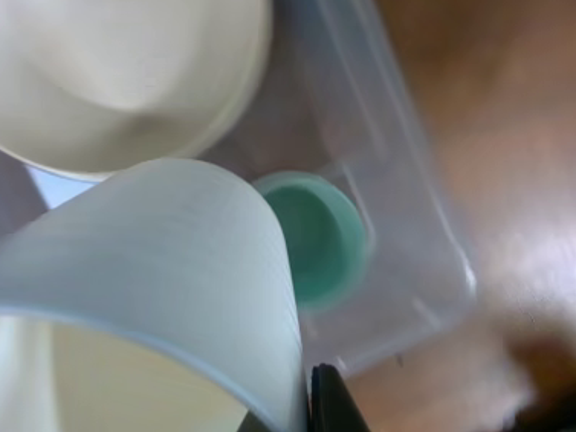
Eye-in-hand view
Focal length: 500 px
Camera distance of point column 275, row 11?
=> It's roughly 14.6 inches from the lens.
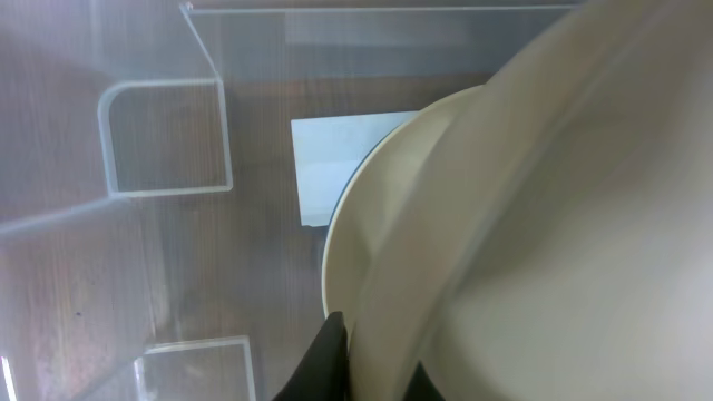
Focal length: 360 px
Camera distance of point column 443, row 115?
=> It's roughly 7.6 inches from the lens.
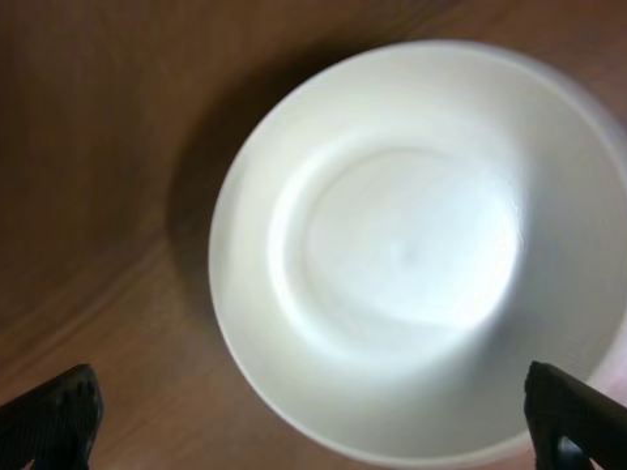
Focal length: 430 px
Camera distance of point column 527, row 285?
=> It's roughly 9.9 inches from the lens.
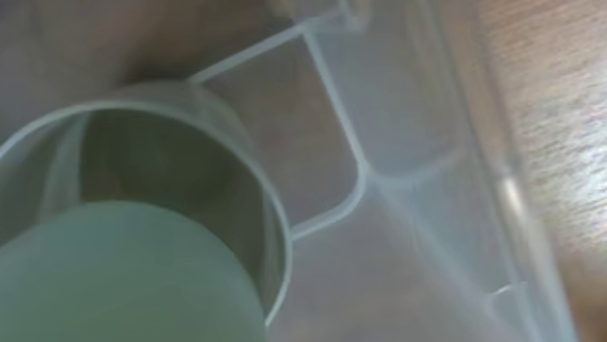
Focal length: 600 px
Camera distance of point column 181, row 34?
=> It's roughly 8.7 inches from the lens.
